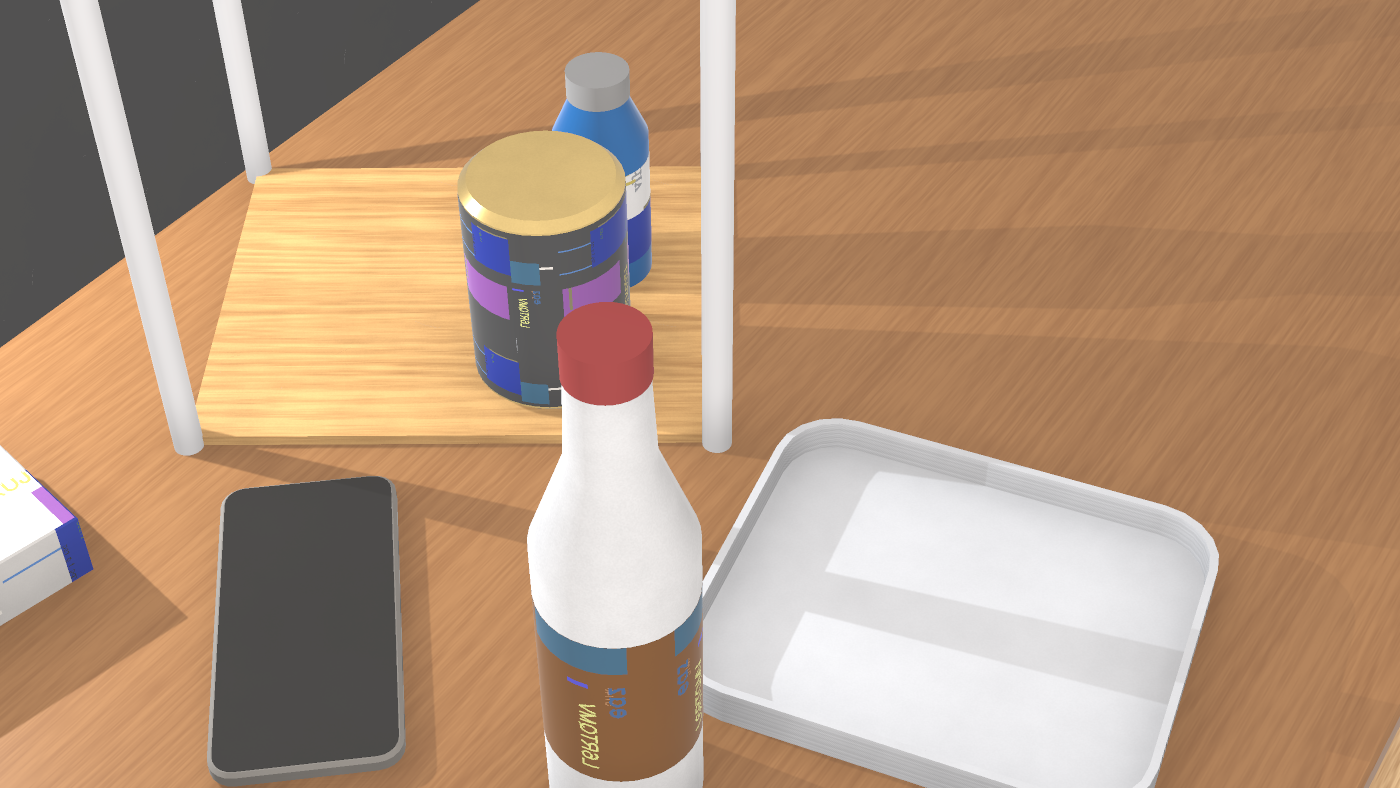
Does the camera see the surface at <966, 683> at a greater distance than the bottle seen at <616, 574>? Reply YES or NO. YES
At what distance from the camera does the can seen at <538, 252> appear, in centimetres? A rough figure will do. 86
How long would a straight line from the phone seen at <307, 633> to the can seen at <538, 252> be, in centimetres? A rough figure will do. 19
